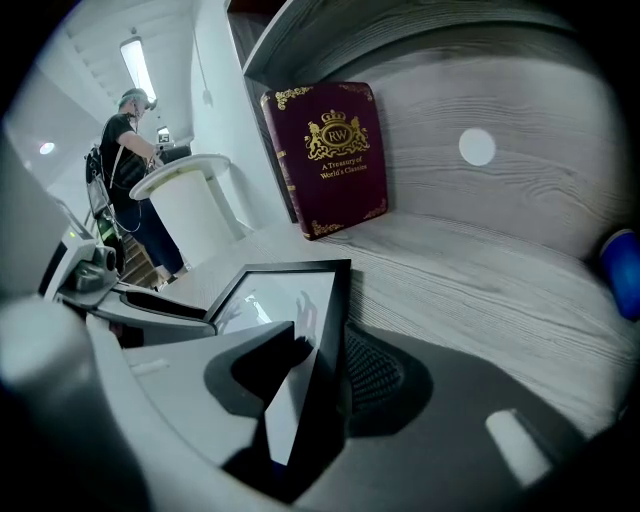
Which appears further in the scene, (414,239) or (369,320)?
(414,239)

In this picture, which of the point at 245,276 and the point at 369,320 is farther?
the point at 245,276

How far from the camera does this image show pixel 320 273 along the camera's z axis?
15.8 centimetres

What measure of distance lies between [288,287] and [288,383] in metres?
0.09

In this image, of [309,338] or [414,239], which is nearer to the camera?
[309,338]

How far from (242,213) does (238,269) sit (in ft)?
4.84

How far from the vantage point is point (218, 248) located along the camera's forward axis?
0.67 metres

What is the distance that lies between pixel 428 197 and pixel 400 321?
0.21 meters

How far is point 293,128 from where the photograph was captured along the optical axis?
6.29 inches

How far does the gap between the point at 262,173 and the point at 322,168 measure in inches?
23.09

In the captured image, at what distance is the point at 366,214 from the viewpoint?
24.8cm

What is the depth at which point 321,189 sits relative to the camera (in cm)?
20.8

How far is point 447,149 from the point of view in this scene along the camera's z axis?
145 mm

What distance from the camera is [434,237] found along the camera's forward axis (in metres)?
0.17

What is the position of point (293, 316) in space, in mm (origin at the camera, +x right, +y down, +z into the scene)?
(-25, 58, 130)

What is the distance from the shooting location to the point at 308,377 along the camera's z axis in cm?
8.7

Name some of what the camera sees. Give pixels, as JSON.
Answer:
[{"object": "person", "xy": [125, 150]}]

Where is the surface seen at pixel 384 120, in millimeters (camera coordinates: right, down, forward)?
(100, -209, 183)
